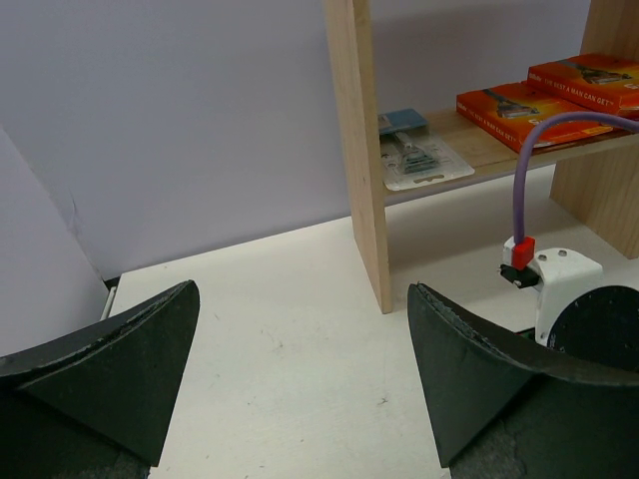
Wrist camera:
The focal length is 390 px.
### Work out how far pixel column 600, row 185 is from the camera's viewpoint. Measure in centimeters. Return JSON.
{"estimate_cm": 61.2}

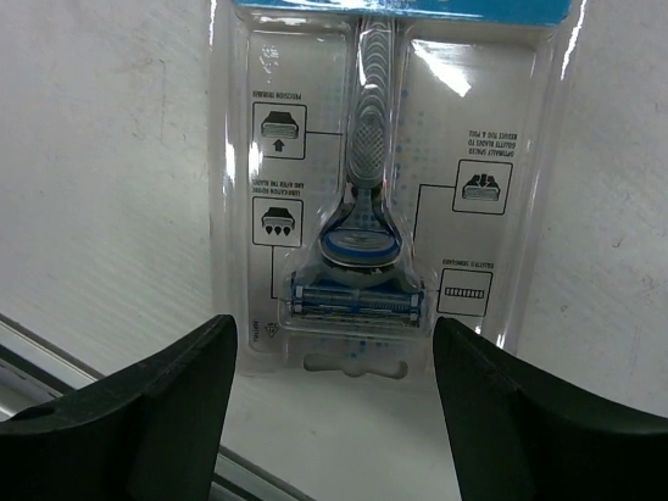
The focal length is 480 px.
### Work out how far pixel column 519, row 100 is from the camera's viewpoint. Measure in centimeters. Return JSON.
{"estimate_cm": 13.7}

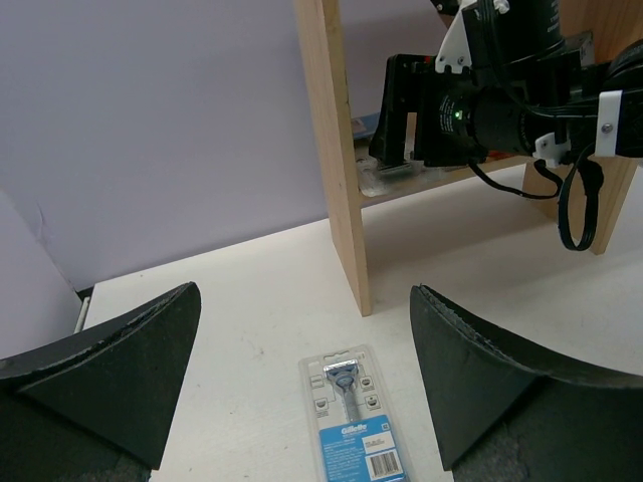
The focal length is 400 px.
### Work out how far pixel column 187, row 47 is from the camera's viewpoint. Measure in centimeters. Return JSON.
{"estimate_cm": 57.1}

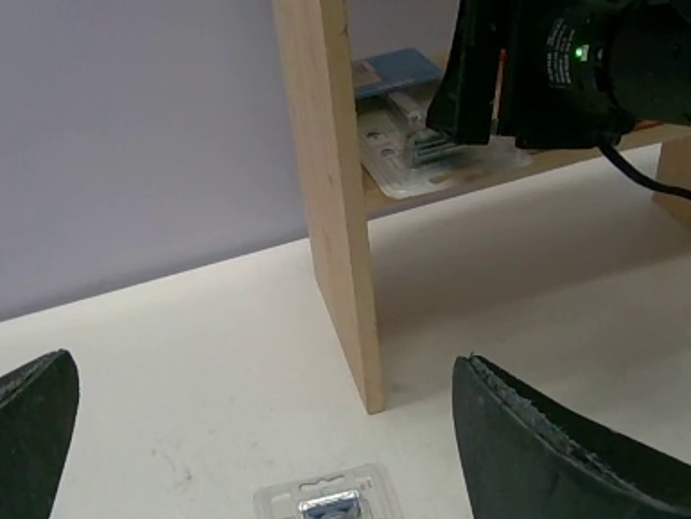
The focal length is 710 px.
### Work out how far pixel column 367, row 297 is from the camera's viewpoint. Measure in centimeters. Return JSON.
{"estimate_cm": 52.2}

